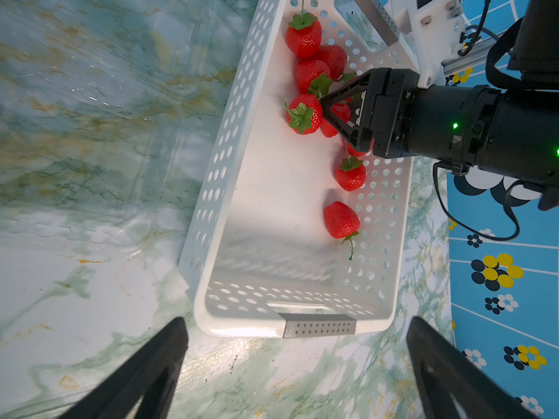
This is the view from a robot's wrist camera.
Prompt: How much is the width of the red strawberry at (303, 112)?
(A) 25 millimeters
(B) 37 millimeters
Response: B

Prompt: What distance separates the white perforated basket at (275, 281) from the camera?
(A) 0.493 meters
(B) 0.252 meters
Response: B

